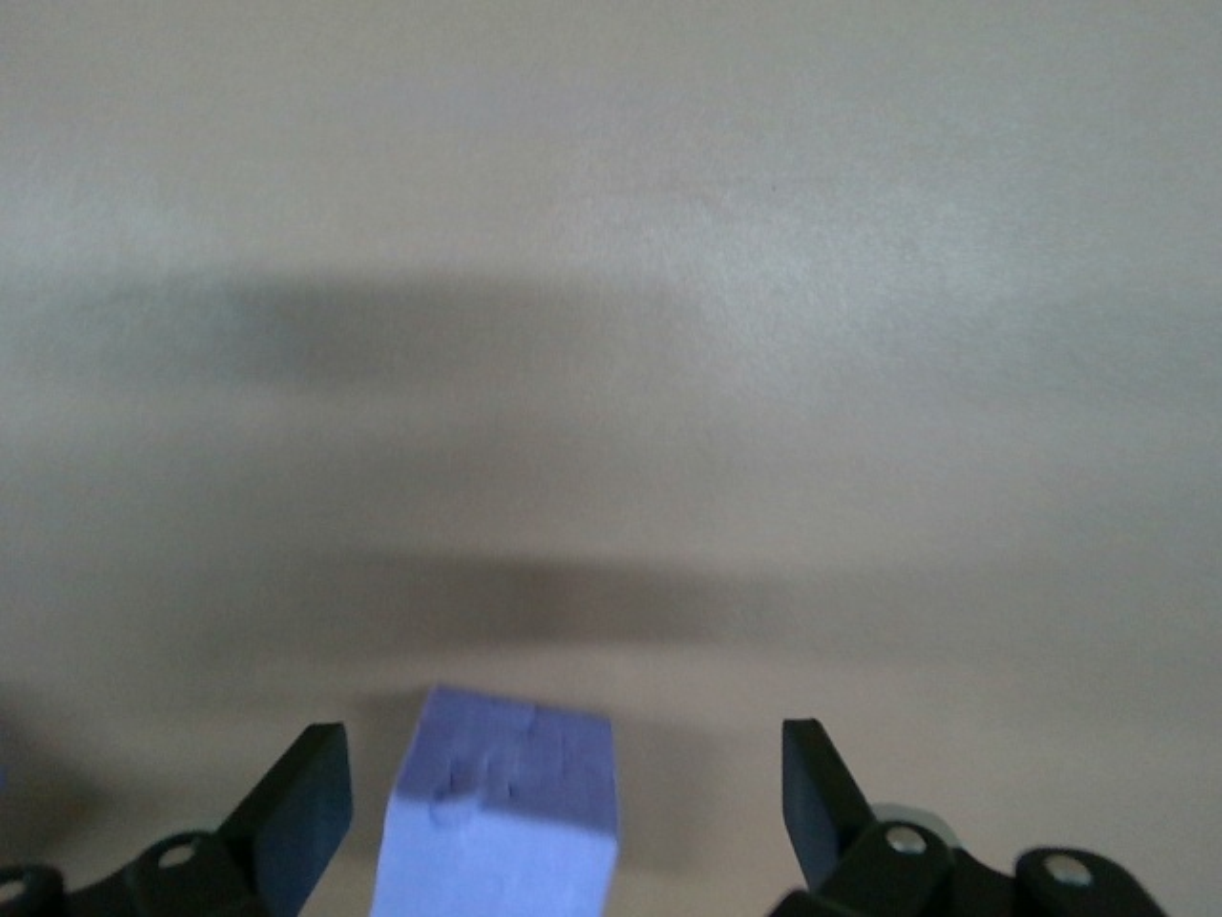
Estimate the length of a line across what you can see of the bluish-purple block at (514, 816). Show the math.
Physical size ≈ 6.1 cm
Endpoints: (390, 798), (617, 831)
Size in pixels = √((617 − 390)² + (831 − 798)²) = 229 px
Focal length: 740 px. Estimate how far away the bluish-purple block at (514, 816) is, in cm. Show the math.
Distance from the camera = focal length × physical size / size in pixels = 740 × 6.1 / 229 = 19.7 cm
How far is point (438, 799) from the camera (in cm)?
19.7
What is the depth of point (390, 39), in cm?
20.4
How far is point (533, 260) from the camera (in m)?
0.218
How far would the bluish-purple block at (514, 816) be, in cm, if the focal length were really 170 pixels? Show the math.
Distance from the camera = focal length × physical size / size in pixels = 170 × 6.1 / 229 = 4.5 cm
